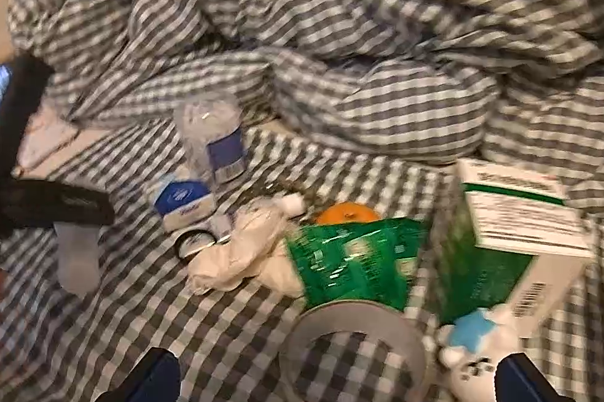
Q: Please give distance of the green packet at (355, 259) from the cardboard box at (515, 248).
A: 10.0cm
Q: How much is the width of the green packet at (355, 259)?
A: 4.9cm
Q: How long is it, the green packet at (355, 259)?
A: 8.3cm
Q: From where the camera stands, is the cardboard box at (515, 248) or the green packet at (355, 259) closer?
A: the cardboard box
